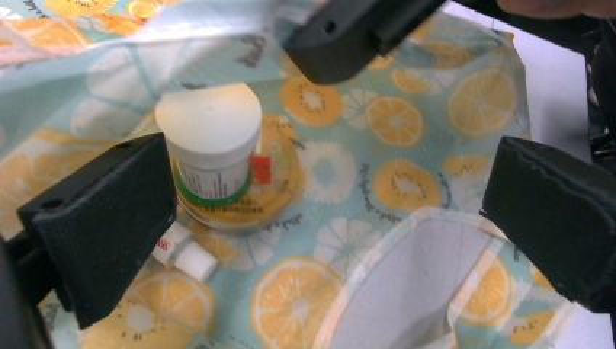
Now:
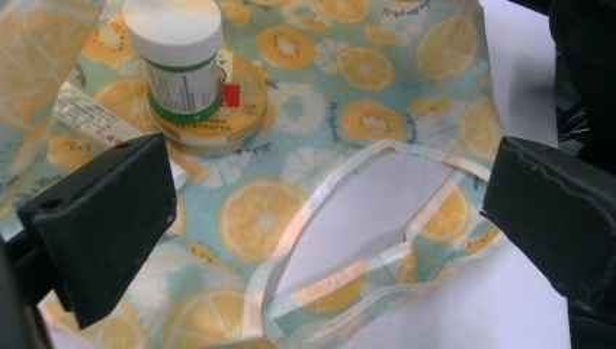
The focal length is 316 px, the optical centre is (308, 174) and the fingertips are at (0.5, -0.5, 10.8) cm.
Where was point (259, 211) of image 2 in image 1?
[293, 298]
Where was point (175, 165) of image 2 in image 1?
[200, 248]
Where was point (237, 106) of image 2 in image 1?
[268, 183]
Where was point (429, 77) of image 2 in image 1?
[462, 132]
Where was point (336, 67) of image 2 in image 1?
[365, 121]
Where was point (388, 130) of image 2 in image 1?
[423, 196]
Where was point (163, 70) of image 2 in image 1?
[196, 169]
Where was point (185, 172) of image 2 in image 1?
[213, 258]
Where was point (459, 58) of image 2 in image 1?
[496, 114]
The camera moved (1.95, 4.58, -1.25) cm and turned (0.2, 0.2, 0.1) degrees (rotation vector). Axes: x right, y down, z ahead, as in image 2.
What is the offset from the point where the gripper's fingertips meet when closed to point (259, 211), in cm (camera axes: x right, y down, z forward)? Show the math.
Same point in image 1: (293, 298)
Lens distortion: small
Corrected for the turn = (293, 298) rotated by (-0.2, -0.2, -0.1) degrees = (292, 299)
Parallax in y = 299 - 211 = 88 px
Pixels from centre = 299 - 174 = 125 px
Depth = (focal length * move down - pixels from centre * move ahead) / parallax = (316 * 4.58 - 125 * (-1.25)) / 88 = (1447.28 - (-156.25)) / 88 = 1603.53 / 88 = 18.2 cm
Right of the camera = (x - centre x) * depth / focal length = (259 - 308) * 18.2 / 316 = -2.8 cm
Down from the camera = (y - centre y) * depth / focal length = (211 - 174) * 18.2 / 316 = 2.1 cm
From the fingertips = (right, down, depth) - fingertips = (-2.8, 2.1, 18.2) - (0.5, -0.5, 10.8) = (-3.3, 2.6, 7.4) cm
Would closing now pinch that exact spot? no
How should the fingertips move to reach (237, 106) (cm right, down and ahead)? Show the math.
Same point in image 1: (268, 183)
Lens distortion: small
Corrected for the turn = (268, 183) rotated by (-0.2, -0.2, -0.1) degrees = (267, 184)
Parallax in y = 184 - 106 = 78 px
Pixels from centre = 184 - 174 = 10 px
Depth = (focal length * move down - pixels from centre * move ahead) / parallax = (316 * 4.58 - 10 * (-1.25)) / 78 = (1447.28 - (-12.5)) / 78 = 1459.78 / 78 = 18.7 cm
Right of the camera = (x - centre x) * depth / focal length = (237 - 308) * 18.7 / 316 = -4.2 cm
Down from the camera = (y - centre y) * depth / focal length = (106 - 174) * 18.7 / 316 = -4.0 cm
From the fingertips = (right, down, depth) - fingertips = (-4.2, -4.0, 18.7) - (0.5, -0.5, 10.8) = (-4.7, -3.5, 7.9) cm
Would closing now pinch that exact spot? no
